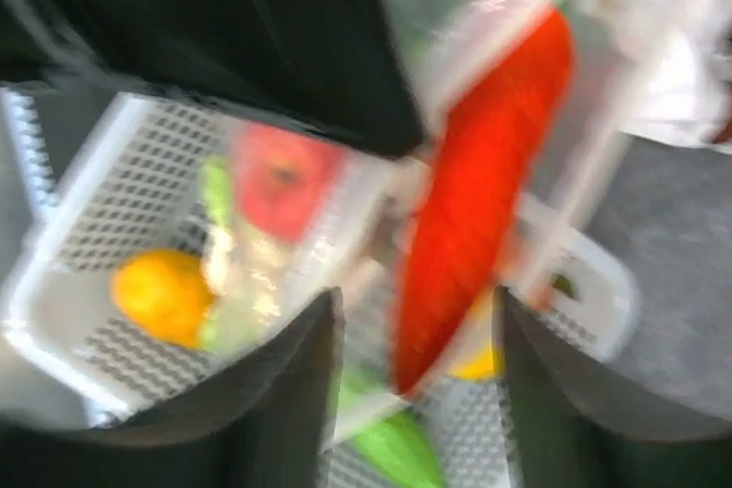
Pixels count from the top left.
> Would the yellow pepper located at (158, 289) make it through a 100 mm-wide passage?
yes
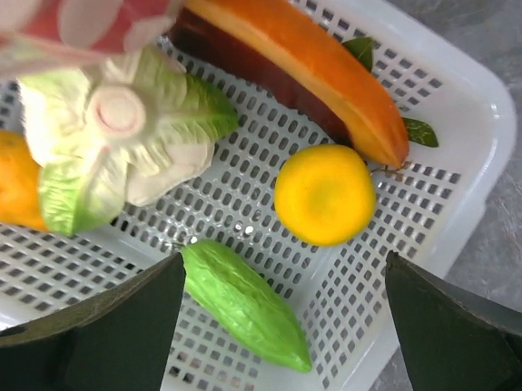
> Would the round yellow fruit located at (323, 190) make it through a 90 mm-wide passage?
yes
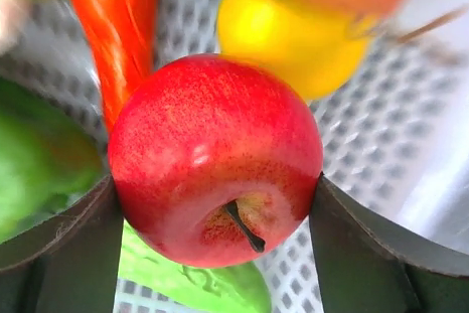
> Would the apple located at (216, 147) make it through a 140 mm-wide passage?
yes
